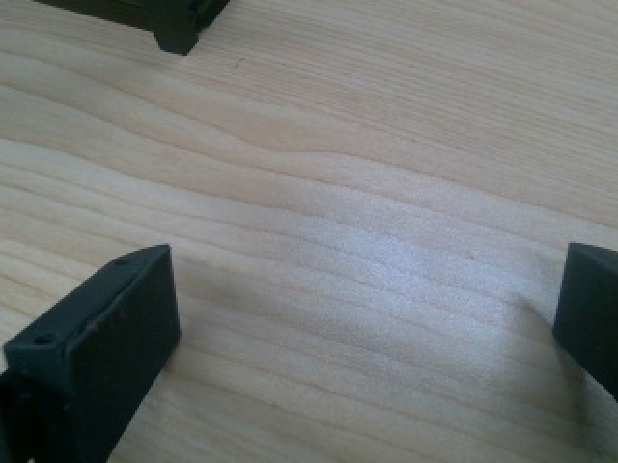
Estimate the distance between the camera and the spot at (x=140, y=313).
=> 0.08 meters
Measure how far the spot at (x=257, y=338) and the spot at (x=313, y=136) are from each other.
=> 0.08 meters
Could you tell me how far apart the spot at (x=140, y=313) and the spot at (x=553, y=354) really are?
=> 0.12 meters
